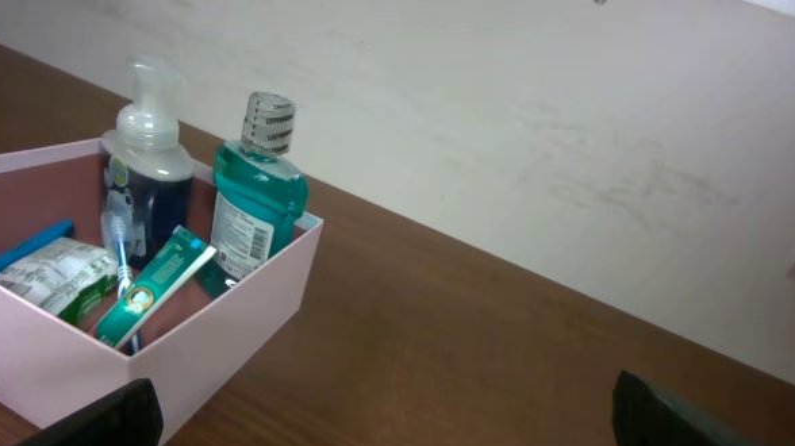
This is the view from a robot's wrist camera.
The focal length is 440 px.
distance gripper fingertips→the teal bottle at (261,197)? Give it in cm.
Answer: I estimate 22.8 cm.
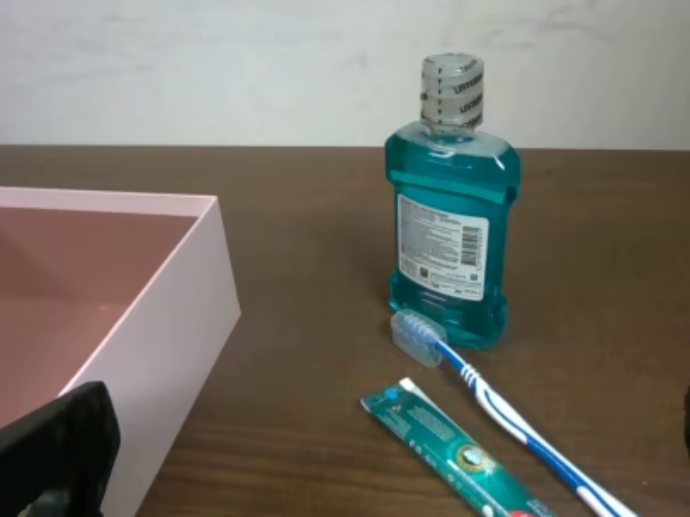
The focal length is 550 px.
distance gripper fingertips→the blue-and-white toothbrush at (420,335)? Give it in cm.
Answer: I estimate 23.9 cm.
